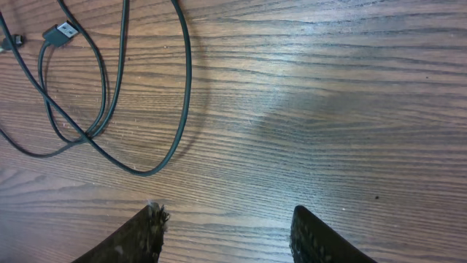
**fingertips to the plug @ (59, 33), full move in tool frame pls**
left: 15.9 cm / up: 6.2 cm / forward: 15.9 cm

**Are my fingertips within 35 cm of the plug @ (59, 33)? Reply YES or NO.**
YES

